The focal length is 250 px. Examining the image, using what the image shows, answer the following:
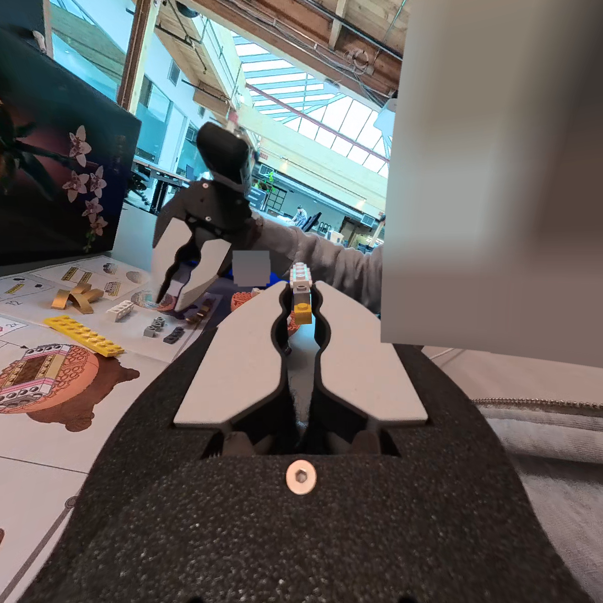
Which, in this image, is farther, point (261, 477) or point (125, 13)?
point (125, 13)

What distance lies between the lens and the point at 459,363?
268mm

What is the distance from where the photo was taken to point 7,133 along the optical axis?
20.6cm

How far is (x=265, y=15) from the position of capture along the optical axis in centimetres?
328.2

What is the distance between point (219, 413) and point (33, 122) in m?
0.322

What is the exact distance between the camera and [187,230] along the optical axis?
27.3 cm

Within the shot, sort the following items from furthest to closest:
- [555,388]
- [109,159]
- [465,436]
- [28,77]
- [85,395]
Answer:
1. [109,159]
2. [28,77]
3. [555,388]
4. [85,395]
5. [465,436]

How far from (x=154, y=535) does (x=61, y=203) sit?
0.364 m

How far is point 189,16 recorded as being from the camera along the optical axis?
3674 millimetres

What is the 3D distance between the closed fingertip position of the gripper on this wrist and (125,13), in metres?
6.500

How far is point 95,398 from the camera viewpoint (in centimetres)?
15.7

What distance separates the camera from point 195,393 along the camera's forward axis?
7.1 centimetres

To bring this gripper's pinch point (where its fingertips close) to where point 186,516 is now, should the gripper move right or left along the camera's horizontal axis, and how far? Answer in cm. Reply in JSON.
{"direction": "left", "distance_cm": 2.1}

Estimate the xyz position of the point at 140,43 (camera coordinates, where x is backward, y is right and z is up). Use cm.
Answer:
(-337.2, -214.1, 344.3)

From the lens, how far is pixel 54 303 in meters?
0.217

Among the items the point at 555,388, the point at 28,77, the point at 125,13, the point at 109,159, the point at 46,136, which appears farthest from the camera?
the point at 125,13

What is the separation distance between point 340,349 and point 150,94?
699.0cm

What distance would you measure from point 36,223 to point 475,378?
18.26 inches

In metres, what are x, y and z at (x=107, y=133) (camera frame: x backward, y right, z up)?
(-0.296, -0.227, 0.196)

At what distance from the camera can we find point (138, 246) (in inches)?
18.44

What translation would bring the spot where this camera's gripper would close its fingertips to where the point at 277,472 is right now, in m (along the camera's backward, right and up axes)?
(0.094, -0.005, -0.043)

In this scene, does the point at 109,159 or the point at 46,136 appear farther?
the point at 109,159

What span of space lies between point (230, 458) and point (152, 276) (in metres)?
0.249

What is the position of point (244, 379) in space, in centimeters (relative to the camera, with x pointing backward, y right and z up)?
(-7.5, -1.7, -2.3)

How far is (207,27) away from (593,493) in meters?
6.265

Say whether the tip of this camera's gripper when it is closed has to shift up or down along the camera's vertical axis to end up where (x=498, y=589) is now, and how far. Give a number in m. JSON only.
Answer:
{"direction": "down", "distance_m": 0.051}

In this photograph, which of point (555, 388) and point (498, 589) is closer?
point (498, 589)
